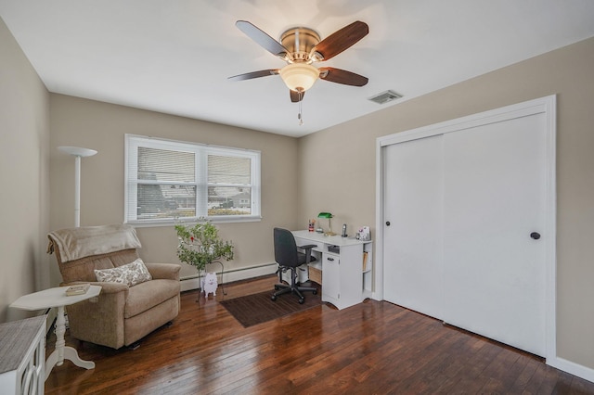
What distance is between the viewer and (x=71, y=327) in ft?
7.57

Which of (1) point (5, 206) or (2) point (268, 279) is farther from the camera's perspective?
(2) point (268, 279)

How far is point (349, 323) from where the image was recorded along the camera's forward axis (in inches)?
110

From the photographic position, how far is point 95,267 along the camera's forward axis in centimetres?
257

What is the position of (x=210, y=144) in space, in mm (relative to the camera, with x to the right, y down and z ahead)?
(-1341, -825, 3963)

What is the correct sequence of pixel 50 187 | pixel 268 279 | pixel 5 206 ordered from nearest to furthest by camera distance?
pixel 5 206
pixel 50 187
pixel 268 279

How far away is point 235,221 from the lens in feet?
13.8

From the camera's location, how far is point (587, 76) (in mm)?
1936

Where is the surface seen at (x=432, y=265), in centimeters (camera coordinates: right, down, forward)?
(156, 78, 294)

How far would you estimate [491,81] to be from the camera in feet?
7.98

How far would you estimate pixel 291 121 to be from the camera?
156 inches

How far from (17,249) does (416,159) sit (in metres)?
3.94

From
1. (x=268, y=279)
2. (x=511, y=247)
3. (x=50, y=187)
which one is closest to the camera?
(x=511, y=247)

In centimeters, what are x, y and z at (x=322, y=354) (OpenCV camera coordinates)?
(22, 136, 221)

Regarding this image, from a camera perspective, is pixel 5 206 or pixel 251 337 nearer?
pixel 5 206

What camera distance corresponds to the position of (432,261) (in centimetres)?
294

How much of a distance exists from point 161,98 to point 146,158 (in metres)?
0.88

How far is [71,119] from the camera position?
3008 millimetres

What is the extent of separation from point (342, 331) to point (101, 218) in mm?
3140

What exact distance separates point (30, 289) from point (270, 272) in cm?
299

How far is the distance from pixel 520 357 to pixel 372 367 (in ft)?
4.29

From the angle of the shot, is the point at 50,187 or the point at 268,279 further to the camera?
the point at 268,279

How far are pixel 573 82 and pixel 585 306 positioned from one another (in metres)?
1.72
